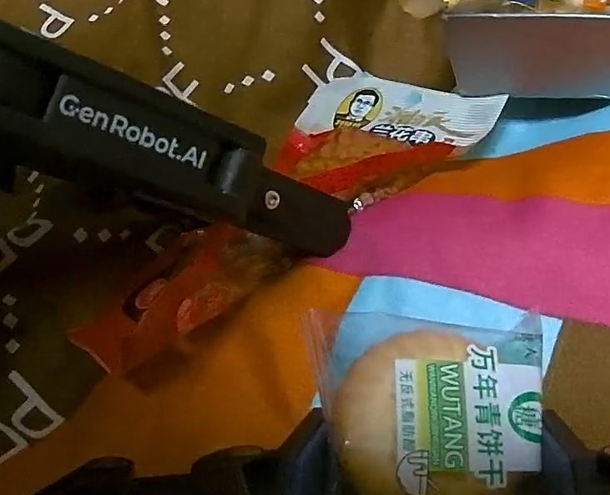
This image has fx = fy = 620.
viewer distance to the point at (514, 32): 20 cm.
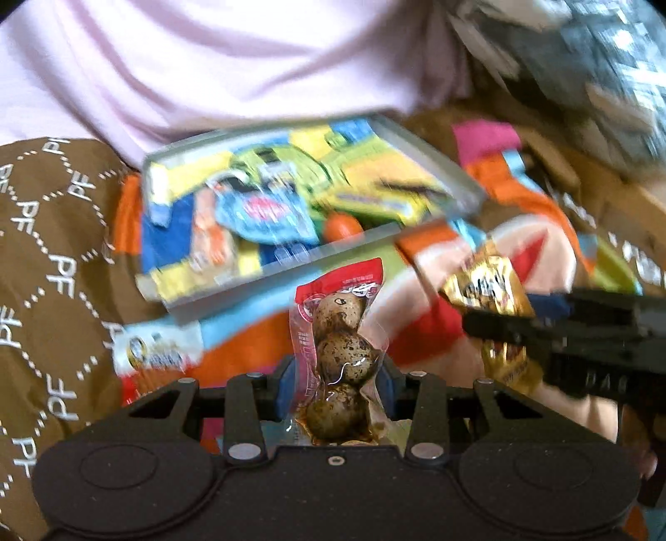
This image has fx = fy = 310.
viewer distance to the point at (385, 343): 26 cm.
